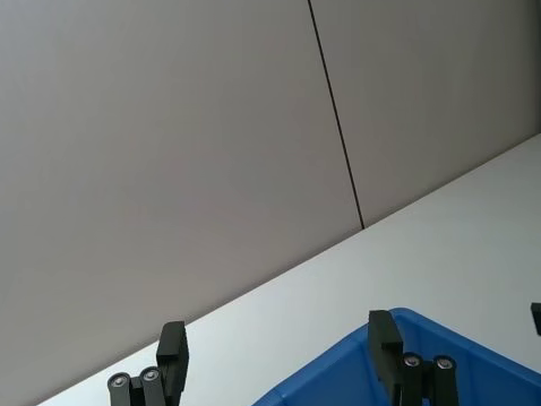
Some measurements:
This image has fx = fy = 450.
Find the distance between point (60, 394) and the camera. Give it in centimetres. Reply in plain English. Point (60, 394) sits 47.0 cm from the camera.
Range to point (14, 167)? Give it in centimetres. Reply in plain English. Measured from the camera, point (14, 167) is 43.1 cm away.
How far off is point (159, 179) from point (89, 171)? Give it in centimetres. Reply in plain English. The distance separating point (89, 171) and point (159, 179) is roughly 7.6 cm.
In three-dimensional space, how far apart are point (60, 394) and point (412, 391)? Give it in centimetres. Reply in plain English. Measured in 3D, the distance from point (60, 394) to point (412, 391) is 44.0 cm.
Verify: point (89, 171) has smaller depth from the camera than point (326, 219). Answer yes or no. Yes
distance camera point (412, 391)
Give it in centimetres. Reply in plain English. The distance between the lens and point (412, 391) is 15.2 cm.
